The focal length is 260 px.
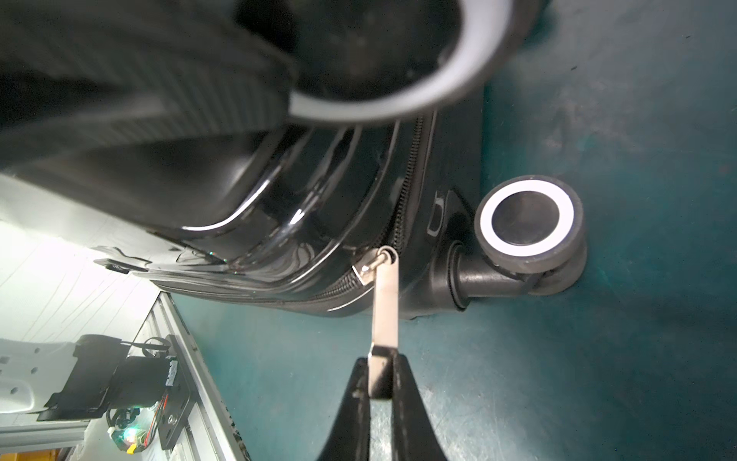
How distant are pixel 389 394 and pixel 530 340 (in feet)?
0.41

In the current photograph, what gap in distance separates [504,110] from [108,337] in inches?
21.78

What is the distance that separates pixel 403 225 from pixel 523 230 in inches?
2.23

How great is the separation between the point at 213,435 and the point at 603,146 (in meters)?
0.47

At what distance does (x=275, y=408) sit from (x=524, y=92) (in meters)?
0.38

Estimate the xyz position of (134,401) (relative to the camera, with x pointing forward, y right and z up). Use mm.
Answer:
(363, -330, -227)

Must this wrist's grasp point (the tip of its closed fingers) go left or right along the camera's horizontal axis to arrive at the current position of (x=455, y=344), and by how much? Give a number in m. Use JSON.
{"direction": "right", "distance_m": 0.058}

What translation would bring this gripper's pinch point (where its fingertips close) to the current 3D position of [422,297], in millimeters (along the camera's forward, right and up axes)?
(65, 28, 11)

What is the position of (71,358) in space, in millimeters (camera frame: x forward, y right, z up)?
(314, -362, -148)

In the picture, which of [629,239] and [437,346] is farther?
[437,346]

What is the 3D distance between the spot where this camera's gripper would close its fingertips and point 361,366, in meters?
0.02

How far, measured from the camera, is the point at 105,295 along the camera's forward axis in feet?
1.92

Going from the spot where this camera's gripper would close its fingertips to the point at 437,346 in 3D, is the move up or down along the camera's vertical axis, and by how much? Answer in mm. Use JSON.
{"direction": "down", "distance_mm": 32}

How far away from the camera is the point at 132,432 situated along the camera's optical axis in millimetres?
380

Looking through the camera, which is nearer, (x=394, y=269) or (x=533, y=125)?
(x=394, y=269)

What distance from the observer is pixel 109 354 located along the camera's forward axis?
34.7 cm

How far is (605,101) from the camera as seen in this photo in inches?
7.53

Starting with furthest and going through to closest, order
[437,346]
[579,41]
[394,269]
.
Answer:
[579,41] → [437,346] → [394,269]

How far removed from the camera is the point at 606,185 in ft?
0.56

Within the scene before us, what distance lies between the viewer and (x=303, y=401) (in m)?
0.25

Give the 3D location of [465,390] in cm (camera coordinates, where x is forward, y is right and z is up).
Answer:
(17.2, 6.5, -10.1)

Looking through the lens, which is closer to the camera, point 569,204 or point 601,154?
point 569,204

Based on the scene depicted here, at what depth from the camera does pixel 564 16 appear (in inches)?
9.64

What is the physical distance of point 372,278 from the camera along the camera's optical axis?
11.6 cm

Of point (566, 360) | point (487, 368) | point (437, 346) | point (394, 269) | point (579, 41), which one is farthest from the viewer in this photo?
point (579, 41)

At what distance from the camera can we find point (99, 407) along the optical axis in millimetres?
331
